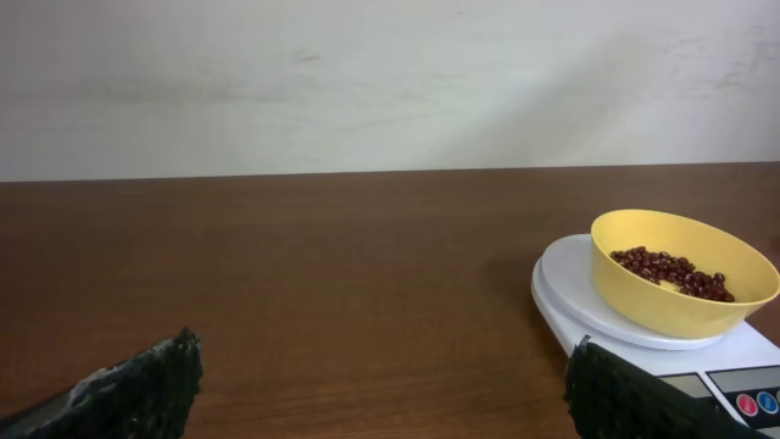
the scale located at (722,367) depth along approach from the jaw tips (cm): 13.3
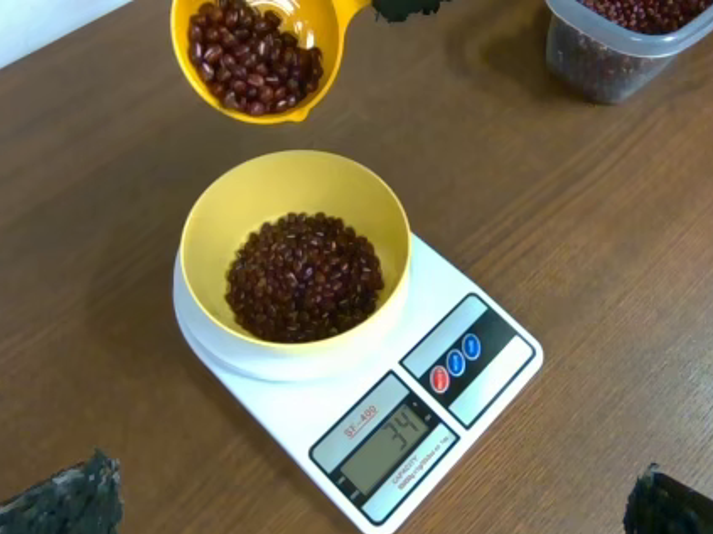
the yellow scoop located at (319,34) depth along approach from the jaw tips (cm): 16.8
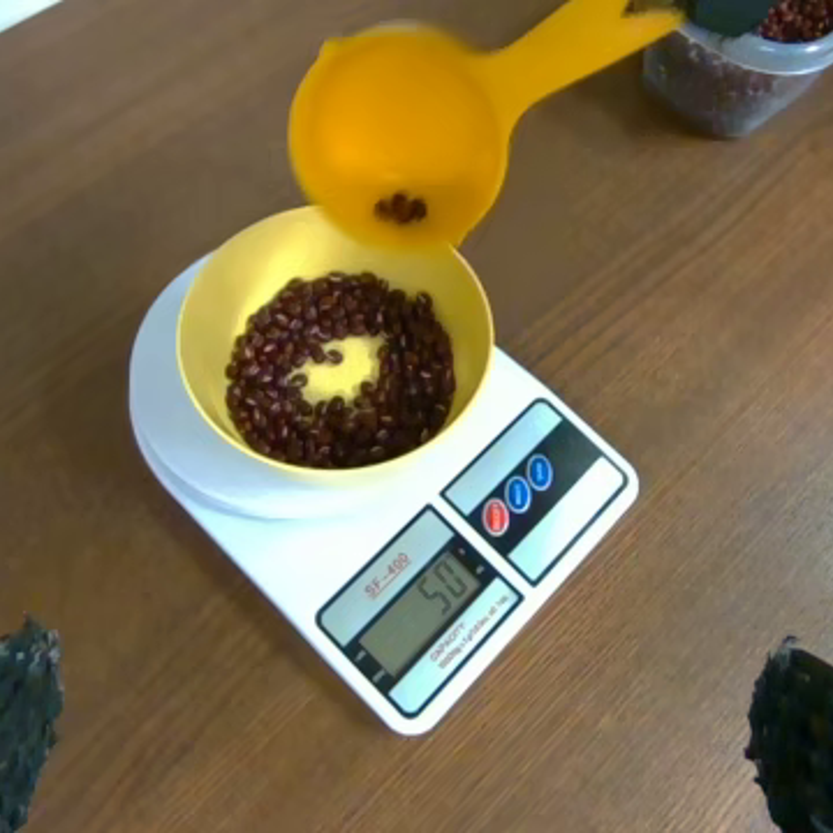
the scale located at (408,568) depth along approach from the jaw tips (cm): 18.1
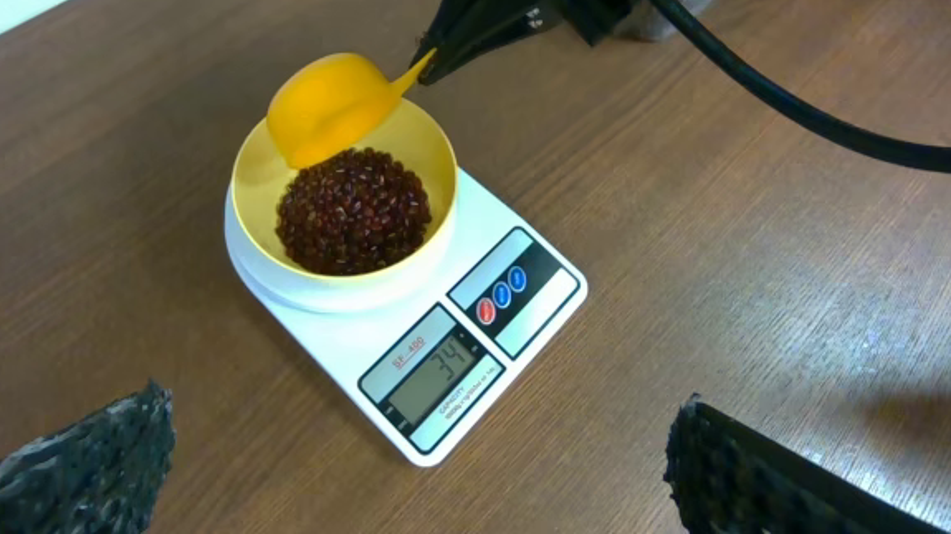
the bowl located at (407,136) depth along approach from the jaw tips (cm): 24.2
